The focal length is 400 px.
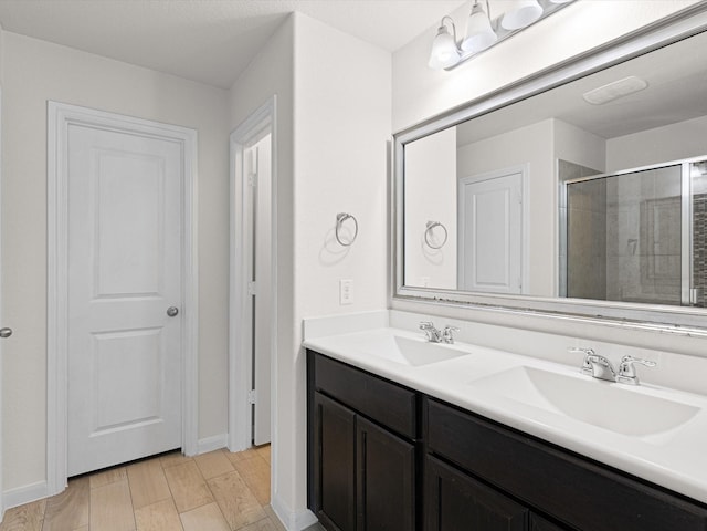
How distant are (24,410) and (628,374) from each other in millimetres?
2645

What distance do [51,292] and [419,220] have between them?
6.40 feet

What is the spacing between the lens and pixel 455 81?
1.78 meters

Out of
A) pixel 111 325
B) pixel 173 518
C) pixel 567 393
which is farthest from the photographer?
pixel 111 325

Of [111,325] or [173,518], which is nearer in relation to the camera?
[173,518]

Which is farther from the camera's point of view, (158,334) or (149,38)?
(158,334)

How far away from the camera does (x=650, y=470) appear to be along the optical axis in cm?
71

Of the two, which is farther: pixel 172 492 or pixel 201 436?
pixel 201 436

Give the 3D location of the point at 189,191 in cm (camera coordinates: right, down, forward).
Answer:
(-103, -46, 250)

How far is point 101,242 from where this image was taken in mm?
2279

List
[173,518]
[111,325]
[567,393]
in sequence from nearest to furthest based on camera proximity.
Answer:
1. [567,393]
2. [173,518]
3. [111,325]

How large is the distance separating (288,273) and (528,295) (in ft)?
3.33

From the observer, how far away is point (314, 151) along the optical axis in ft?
6.06

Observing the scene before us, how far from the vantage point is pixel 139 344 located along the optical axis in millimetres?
2402

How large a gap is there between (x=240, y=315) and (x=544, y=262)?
1817 mm

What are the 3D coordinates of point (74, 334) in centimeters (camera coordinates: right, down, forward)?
(-155, 38, 222)

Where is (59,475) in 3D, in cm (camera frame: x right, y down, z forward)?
(-155, 111, 211)

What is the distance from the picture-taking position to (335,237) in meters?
1.92

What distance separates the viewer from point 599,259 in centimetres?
131

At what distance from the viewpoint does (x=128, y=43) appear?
209 cm

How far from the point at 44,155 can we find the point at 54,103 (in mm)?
284

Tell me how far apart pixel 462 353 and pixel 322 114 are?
4.05 ft

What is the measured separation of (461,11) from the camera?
1744 millimetres
